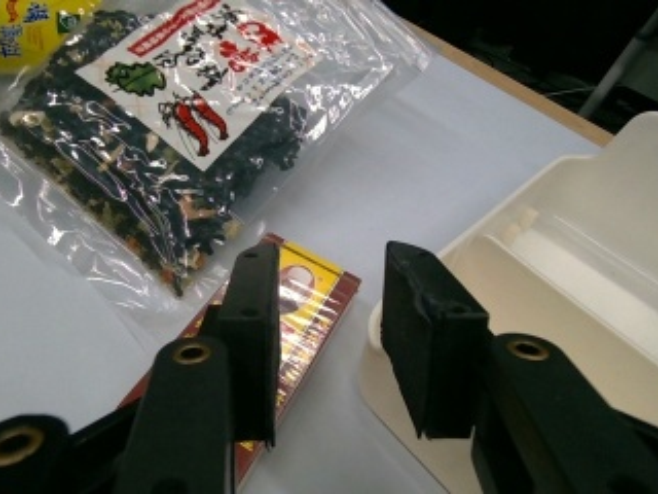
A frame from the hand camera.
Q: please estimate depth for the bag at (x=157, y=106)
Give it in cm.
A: 26cm.
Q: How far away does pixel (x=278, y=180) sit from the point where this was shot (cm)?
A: 29cm.
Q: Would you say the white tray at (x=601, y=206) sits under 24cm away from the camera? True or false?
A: False.
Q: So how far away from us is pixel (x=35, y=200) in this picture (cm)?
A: 26cm.
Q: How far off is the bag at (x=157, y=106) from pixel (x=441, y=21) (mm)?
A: 1696mm.
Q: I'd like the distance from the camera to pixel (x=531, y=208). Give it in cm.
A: 31cm.
